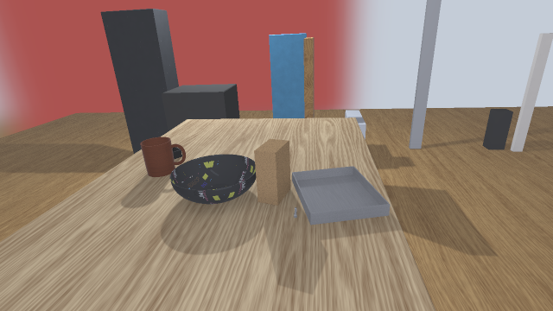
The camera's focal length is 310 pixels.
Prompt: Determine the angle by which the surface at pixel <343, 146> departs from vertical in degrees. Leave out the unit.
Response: 90

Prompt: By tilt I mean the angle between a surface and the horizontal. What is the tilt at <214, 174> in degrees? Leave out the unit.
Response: 38

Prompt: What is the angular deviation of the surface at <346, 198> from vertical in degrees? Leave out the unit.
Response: 90

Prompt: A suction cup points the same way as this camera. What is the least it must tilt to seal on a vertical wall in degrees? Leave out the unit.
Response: 22

